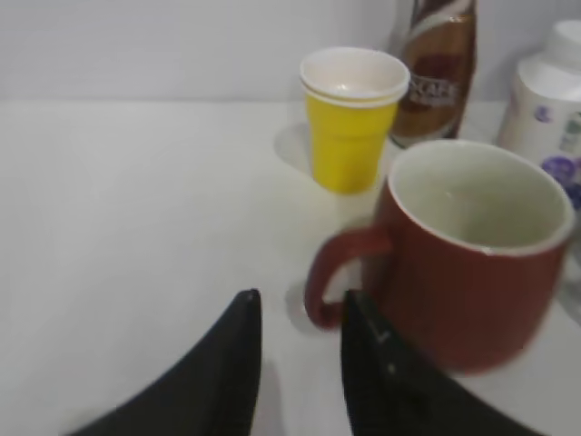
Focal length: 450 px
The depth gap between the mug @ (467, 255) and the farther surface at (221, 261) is 4 inches.
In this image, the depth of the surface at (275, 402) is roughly 8 inches.
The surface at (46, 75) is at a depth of 16 inches.
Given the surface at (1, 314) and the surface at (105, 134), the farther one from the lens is the surface at (105, 134).
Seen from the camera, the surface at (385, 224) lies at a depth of 8 inches.
